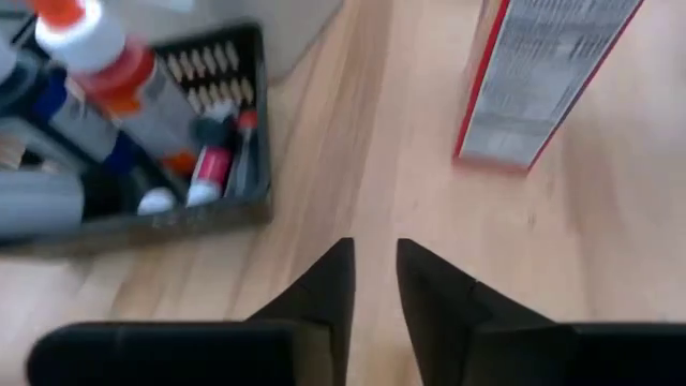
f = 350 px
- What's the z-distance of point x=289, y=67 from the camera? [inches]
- Its depth is about 9.1 inches.
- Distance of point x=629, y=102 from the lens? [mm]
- Approximately 196 millimeters.
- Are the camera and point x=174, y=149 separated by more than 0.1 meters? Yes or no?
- Yes.
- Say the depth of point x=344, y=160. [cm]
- Roughly 19.6 centimeters from the viewpoint.
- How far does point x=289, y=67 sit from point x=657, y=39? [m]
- Just about 0.231 meters.
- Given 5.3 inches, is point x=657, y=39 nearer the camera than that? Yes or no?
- No.
